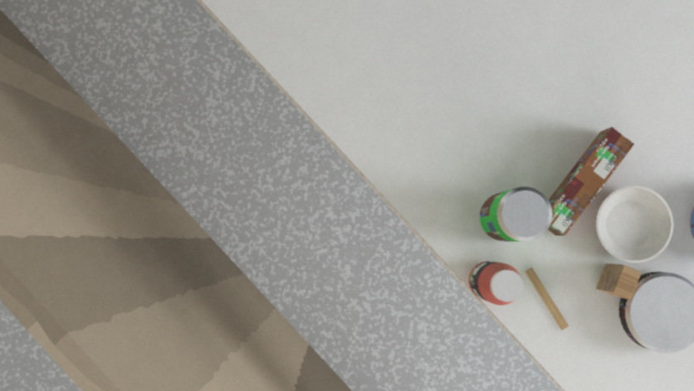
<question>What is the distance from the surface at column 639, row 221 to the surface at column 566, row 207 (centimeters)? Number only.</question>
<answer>10.1</answer>
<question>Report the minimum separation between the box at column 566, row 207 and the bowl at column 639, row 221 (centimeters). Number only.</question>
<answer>1.5</answer>
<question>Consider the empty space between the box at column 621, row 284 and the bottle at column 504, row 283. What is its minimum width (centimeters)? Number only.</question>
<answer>9.6</answer>
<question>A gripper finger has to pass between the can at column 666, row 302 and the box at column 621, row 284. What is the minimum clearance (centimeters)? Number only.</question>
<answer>0.8</answer>
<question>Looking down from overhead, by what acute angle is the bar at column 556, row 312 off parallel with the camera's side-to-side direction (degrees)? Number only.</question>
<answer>58</answer>
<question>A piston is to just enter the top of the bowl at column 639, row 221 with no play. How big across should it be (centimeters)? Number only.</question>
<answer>7.8</answer>
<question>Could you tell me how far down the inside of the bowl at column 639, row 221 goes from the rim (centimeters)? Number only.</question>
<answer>2.1</answer>
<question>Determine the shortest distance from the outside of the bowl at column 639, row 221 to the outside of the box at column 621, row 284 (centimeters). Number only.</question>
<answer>0.7</answer>
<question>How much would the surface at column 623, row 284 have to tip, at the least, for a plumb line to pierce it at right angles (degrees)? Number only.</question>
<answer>0</answer>
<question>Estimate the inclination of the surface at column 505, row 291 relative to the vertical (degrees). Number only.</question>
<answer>90</answer>
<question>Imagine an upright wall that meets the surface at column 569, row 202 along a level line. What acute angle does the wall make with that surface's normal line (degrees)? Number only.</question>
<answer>0</answer>
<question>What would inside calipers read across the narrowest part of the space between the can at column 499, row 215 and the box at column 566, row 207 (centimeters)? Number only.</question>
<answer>0.6</answer>
